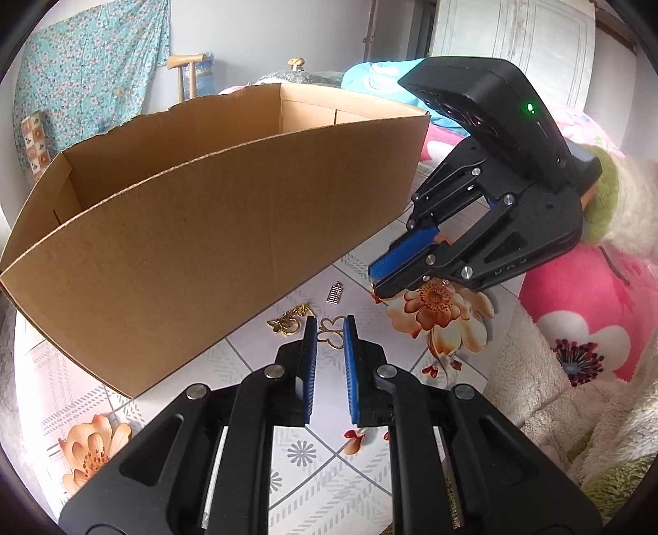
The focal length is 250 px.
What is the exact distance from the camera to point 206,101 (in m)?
0.230

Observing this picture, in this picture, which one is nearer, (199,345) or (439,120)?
(199,345)

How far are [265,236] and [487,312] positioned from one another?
7.05 inches

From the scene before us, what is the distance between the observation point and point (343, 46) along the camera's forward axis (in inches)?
74.87

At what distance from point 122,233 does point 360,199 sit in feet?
0.490

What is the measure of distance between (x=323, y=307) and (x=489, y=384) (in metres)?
0.136

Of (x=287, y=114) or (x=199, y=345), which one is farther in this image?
(x=287, y=114)

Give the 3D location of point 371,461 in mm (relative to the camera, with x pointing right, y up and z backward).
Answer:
(23, -109, -108)

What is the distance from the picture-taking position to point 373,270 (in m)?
0.148

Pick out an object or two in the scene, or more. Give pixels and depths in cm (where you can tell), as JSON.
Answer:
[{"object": "table", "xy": [313, 457], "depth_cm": 10.9}, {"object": "pink flowered blanket", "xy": [583, 312]}, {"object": "big open cardboard box", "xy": [197, 231], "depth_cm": 9.7}, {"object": "small silver rectangular pendant", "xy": [334, 294], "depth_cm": 18.6}]

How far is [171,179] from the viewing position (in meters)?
0.074

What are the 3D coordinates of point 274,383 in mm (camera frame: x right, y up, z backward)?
(-18, -40, -76)

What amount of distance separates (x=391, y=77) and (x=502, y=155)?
0.688m

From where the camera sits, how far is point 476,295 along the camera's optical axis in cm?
18.7

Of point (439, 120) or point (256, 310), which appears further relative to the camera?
point (439, 120)

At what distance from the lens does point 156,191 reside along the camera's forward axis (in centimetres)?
7.3

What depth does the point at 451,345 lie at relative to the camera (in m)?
0.160

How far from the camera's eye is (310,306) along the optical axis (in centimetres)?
17.7
